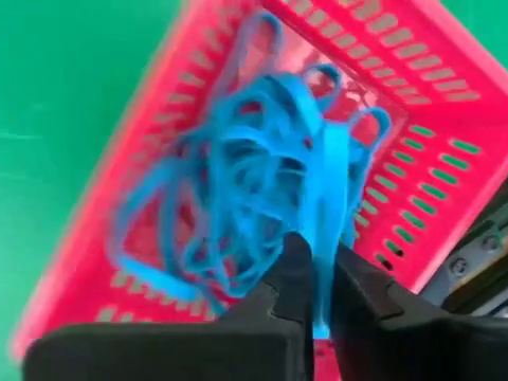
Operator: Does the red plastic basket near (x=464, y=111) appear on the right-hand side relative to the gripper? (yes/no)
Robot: Yes.
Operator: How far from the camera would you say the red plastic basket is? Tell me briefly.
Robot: I'd say 12.6 cm.
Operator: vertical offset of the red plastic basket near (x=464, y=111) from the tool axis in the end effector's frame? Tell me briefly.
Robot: The gripper should go 3.9 cm up.
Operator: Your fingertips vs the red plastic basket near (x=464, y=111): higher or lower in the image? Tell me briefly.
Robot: In the image, the fingertips appear lower than the red plastic basket near (x=464, y=111).
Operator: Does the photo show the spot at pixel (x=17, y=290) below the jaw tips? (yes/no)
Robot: Yes.
